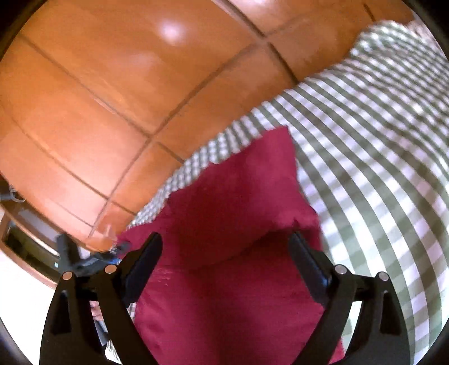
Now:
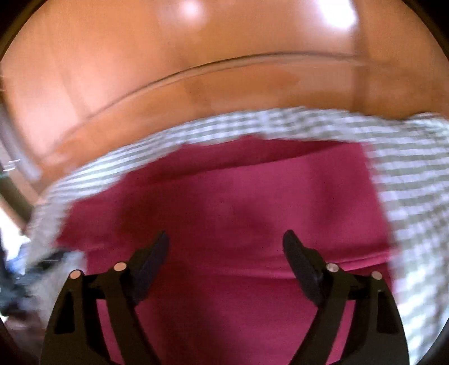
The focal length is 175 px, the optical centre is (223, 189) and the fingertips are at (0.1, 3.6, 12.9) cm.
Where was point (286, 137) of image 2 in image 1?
[228, 156]
